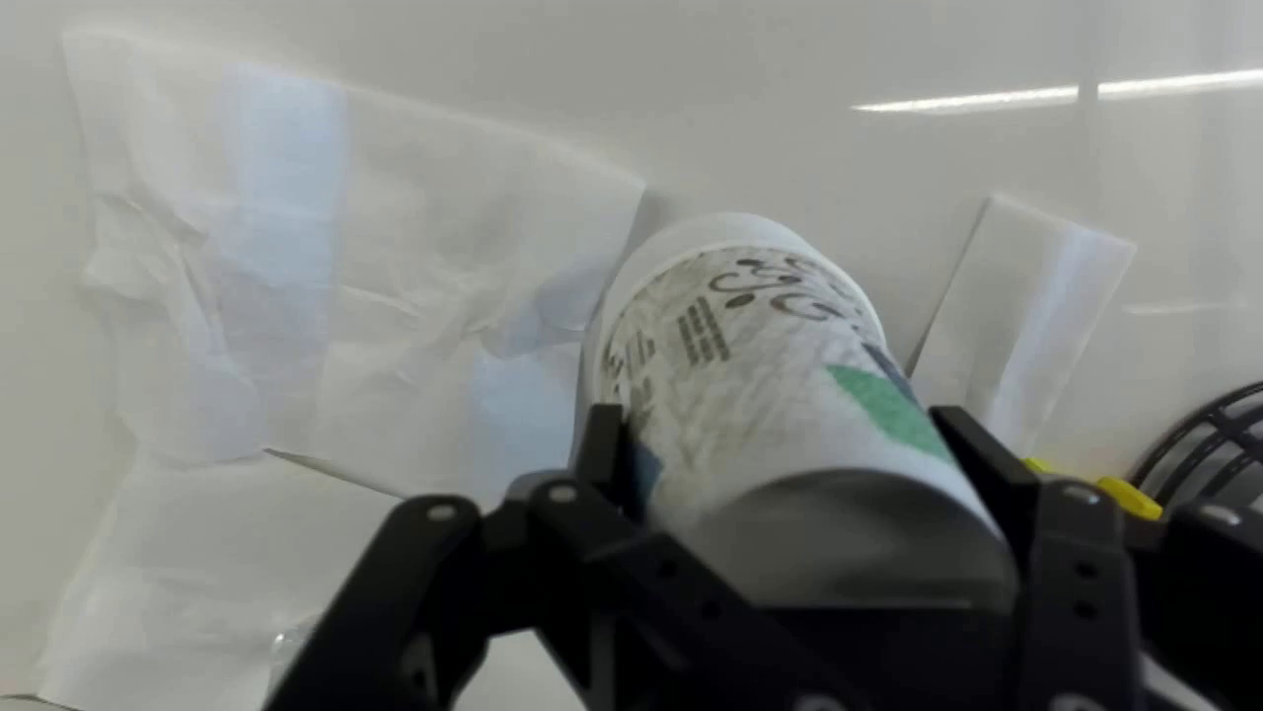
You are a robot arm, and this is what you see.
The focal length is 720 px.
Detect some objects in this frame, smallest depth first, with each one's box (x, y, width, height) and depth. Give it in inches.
1. folded white paper: [65, 30, 578, 466], 12.3 in
2. folded white paper: [911, 197, 224, 259], 13.4 in
3. folded white paper: [39, 455, 359, 256], 13.9 in
4. black wire basket: [1130, 382, 133, 126], 14.7 in

